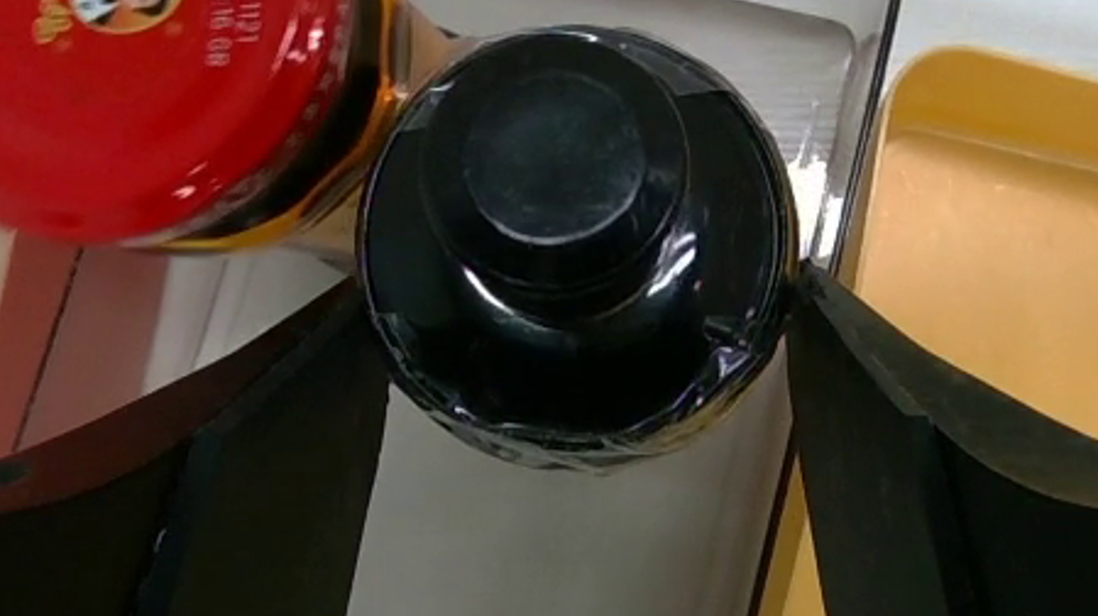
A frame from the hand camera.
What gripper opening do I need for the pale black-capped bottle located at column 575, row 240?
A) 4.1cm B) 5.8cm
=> B
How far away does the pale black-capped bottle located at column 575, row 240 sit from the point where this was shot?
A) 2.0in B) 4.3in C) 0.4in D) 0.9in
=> B
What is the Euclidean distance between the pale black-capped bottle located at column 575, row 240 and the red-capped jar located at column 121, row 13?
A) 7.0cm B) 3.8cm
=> A
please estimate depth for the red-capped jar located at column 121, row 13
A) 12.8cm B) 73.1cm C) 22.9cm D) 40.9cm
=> A
